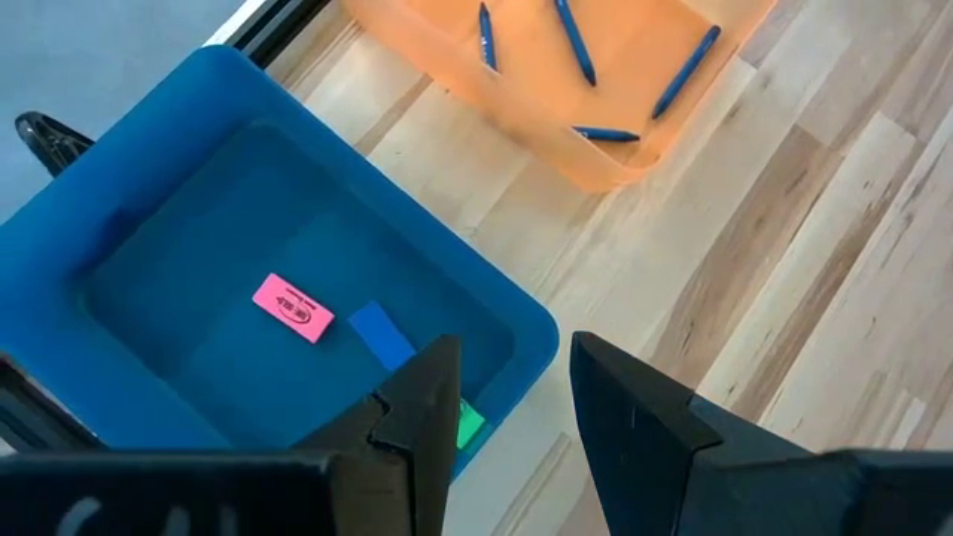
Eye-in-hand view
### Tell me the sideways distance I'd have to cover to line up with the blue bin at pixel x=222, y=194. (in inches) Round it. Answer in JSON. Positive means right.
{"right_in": -7}

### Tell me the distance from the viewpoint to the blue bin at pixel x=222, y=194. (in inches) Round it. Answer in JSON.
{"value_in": 12}

